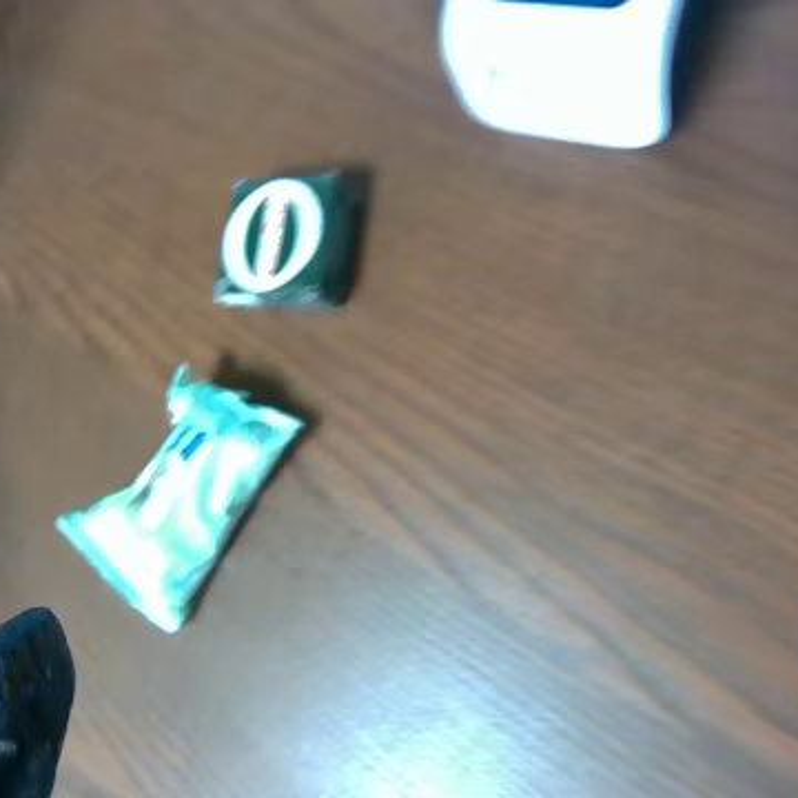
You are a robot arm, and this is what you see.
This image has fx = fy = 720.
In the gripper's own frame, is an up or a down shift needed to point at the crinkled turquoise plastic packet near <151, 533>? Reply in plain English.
For pointing at the crinkled turquoise plastic packet near <151, 533>, the required vertical shift in gripper coordinates is down.
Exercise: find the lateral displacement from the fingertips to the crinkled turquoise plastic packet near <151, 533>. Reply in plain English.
The horizontal offset in the image from the tool tip to the crinkled turquoise plastic packet near <151, 533> is 0.127 meters left.
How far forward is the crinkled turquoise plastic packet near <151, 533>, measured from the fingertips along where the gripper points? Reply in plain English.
The forward offset of the crinkled turquoise plastic packet near <151, 533> from the gripper's fingertips along the approach axis is 0.208 meters.
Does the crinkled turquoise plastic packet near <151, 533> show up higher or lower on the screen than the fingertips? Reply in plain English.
In the 2D image, the crinkled turquoise plastic packet near <151, 533> appears higher than the fingertips.
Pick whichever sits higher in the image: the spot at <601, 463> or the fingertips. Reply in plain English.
The spot at <601, 463> is higher in the image.
